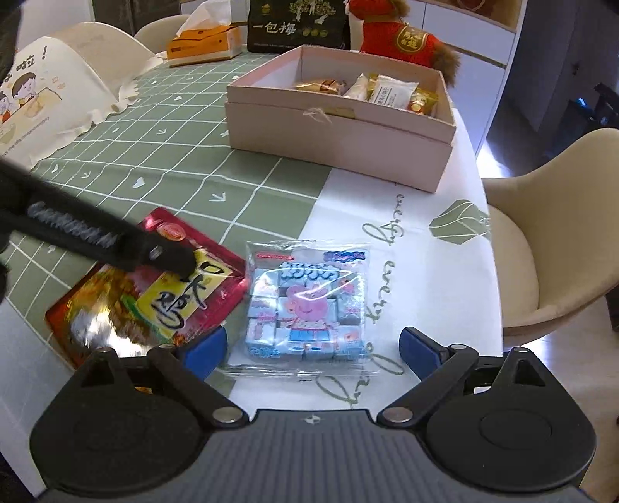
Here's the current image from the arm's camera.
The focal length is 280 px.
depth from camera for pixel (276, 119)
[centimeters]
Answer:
around 22.5 cm
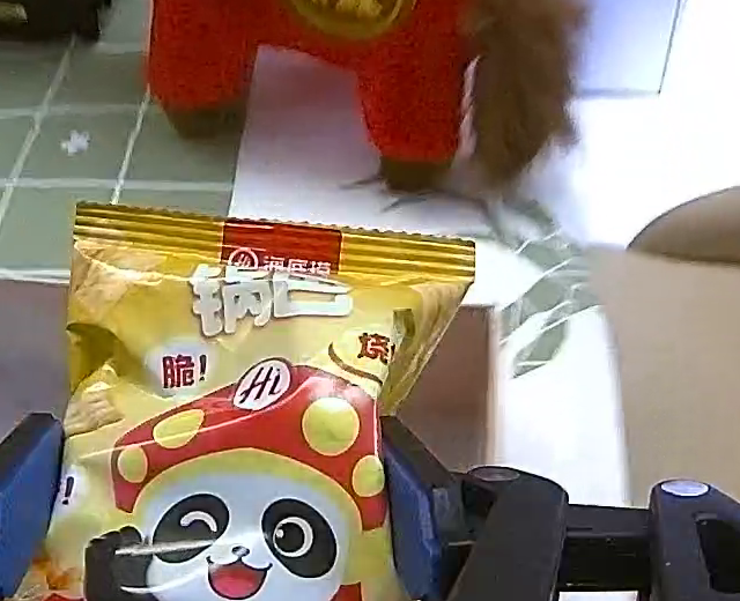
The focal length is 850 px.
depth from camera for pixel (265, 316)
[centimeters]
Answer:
around 14.7 cm
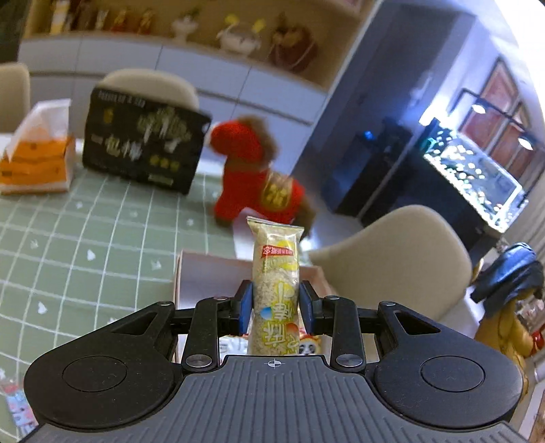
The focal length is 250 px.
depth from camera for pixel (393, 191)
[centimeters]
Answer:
around 204.3 cm
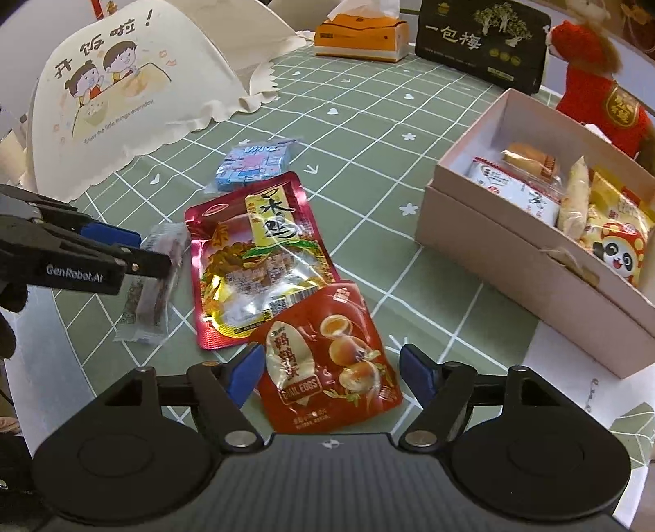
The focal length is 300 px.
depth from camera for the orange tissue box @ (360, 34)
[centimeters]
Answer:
around 39.0 cm
